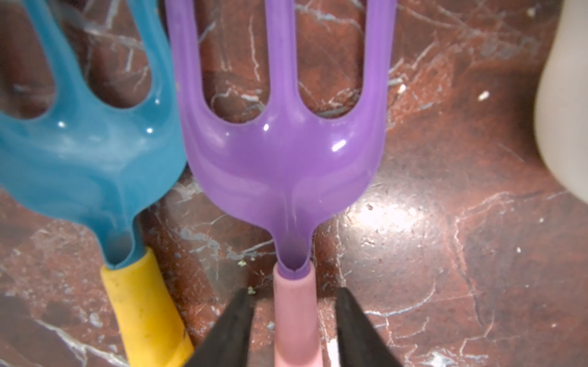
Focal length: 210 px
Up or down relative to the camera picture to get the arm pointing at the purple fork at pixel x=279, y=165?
up
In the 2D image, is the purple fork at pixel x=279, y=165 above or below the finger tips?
above
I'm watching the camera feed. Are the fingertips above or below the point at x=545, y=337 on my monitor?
above
